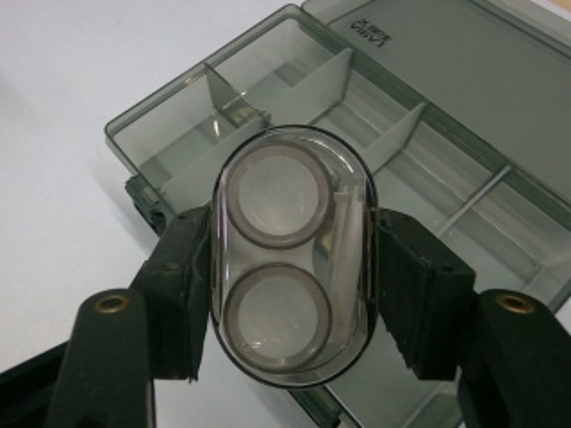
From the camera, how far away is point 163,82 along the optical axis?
249mm

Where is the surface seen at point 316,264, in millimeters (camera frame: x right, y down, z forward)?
(6, 11, 84)

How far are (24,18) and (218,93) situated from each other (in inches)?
7.18

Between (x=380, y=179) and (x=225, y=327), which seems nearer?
(x=225, y=327)

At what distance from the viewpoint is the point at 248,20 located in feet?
0.897

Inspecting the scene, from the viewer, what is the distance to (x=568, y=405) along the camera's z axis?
0.048m

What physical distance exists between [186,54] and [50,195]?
12.8 cm

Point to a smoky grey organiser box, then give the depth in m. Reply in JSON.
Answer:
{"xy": [452, 179], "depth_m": 0.221}

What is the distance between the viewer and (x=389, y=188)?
22.0cm

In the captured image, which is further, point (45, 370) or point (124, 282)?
point (124, 282)

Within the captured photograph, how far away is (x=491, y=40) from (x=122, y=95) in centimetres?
24.2

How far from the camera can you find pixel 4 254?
0.199 m

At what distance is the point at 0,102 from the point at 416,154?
0.265 metres

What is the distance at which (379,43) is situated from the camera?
246 millimetres

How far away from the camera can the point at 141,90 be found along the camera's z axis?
0.809 feet

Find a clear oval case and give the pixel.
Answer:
[291, 259]

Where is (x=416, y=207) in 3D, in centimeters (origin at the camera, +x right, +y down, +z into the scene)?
(7.1, -0.3, 21.6)

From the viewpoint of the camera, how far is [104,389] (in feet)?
0.152
